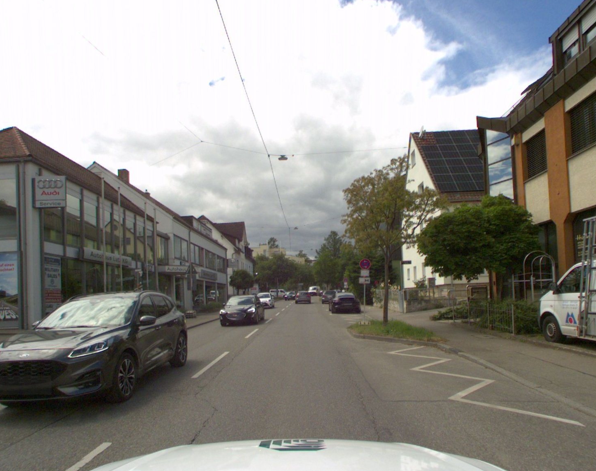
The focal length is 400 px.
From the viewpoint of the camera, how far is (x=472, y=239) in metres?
13.1

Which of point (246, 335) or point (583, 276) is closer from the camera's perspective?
point (583, 276)

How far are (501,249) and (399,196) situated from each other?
3949mm

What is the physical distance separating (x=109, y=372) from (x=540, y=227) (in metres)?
15.5

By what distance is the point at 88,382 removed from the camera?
501cm

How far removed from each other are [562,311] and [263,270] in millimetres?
71422

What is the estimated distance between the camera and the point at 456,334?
1140cm

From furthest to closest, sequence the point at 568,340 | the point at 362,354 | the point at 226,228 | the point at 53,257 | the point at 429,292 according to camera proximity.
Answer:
the point at 226,228 > the point at 429,292 > the point at 53,257 > the point at 568,340 > the point at 362,354

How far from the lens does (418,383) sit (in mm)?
5992

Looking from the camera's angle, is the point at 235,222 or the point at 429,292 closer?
the point at 429,292

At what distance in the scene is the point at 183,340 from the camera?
8395mm

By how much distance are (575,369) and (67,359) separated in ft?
25.1

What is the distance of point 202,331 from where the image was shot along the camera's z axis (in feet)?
49.3

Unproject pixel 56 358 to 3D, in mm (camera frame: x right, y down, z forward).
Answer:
(-3291, 1655, 5121)

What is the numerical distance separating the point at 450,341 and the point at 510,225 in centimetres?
556

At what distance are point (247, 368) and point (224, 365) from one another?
0.54 meters

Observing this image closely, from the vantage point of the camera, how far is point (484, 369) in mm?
7100

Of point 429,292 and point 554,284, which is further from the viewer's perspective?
point 429,292

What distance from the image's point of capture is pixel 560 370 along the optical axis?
643 cm

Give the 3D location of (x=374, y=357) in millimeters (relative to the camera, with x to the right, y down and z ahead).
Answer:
(1679, 2655, 8507)

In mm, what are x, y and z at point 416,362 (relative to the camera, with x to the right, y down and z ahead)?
(2381, 2531, 7778)

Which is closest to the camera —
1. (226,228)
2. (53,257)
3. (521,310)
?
(521,310)

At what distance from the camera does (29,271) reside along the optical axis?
14743mm
